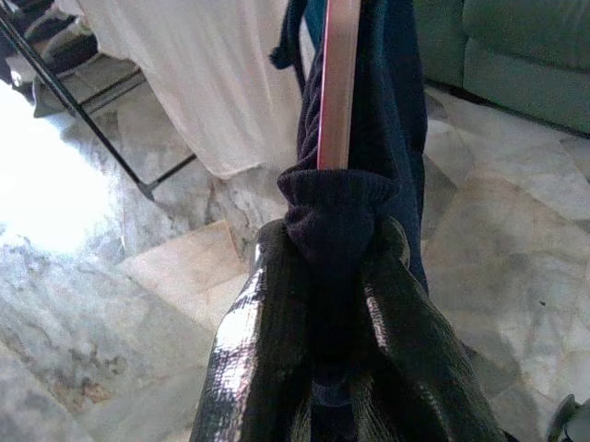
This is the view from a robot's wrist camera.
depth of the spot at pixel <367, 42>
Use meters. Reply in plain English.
The camera is 0.098 m from the spot at pixel <367, 42>.
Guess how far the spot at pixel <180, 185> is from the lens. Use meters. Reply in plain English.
The camera is 1.246 m from the spot at pixel <180, 185>.
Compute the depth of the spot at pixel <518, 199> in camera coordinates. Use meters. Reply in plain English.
1.026 m from the camera.
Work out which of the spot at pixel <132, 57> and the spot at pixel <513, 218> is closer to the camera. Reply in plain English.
It's the spot at pixel <132, 57>.
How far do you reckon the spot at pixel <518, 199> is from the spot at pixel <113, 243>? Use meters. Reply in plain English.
1.199 m or so.
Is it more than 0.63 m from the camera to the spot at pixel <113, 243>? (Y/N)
Y
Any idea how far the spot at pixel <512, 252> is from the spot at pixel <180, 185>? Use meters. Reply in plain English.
Estimated: 1.013 m.
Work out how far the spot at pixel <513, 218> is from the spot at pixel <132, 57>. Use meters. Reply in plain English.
The distance is about 1.021 m.
